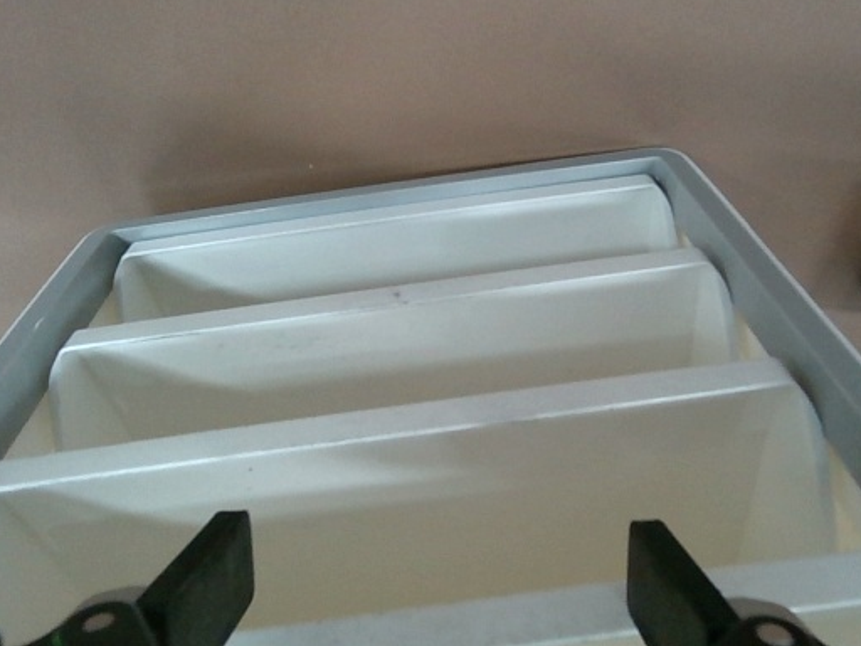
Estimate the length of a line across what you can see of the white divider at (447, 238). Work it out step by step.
Real size ≈ 25.7 cm
Endpoints: (117, 282), (670, 209)
Apparent size = √((670 - 117)² + (282 - 209)²) = 558 px
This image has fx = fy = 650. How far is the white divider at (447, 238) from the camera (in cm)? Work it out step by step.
Distance = focal length · real size / apparent size = 650 · 25.7 / 558 = 29.9 cm
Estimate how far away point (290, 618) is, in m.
0.223
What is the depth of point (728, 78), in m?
0.295
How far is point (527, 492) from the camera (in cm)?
20.4
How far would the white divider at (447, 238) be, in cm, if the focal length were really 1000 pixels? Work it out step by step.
Distance = focal length · real size / apparent size = 1000 · 25.7 / 558 = 46.1 cm
